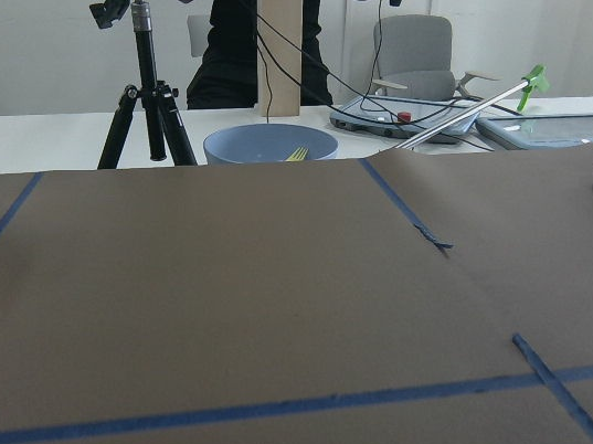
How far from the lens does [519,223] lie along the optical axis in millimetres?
514

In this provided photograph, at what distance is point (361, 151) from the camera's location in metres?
1.00

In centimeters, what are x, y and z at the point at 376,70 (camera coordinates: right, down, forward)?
(36.1, -69.2, 234.9)

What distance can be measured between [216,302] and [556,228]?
1.104 ft

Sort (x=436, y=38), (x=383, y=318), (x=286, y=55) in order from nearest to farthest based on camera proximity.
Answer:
(x=383, y=318)
(x=286, y=55)
(x=436, y=38)

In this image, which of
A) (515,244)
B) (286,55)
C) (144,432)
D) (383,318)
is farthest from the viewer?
(286,55)

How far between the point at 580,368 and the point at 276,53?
0.99 meters

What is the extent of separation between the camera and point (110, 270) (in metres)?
0.42

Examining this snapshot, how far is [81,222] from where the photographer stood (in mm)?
496

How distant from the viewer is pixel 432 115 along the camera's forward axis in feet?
3.66

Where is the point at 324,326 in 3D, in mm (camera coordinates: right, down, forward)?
(19, 73, 364)

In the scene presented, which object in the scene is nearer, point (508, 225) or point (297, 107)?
point (508, 225)

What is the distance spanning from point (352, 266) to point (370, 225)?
79mm

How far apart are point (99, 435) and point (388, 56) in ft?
7.44

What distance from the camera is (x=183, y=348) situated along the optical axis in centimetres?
33.8

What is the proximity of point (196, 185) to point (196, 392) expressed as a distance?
1.044 feet

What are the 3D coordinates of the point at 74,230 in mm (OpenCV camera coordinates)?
(-211, 8, 479)

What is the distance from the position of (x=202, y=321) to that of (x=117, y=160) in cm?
38.9

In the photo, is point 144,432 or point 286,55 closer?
point 144,432

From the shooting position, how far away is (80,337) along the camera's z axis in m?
0.34

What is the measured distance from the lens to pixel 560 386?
318 millimetres

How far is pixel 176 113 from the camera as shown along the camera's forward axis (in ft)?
2.15

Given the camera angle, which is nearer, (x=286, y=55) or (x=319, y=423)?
(x=319, y=423)
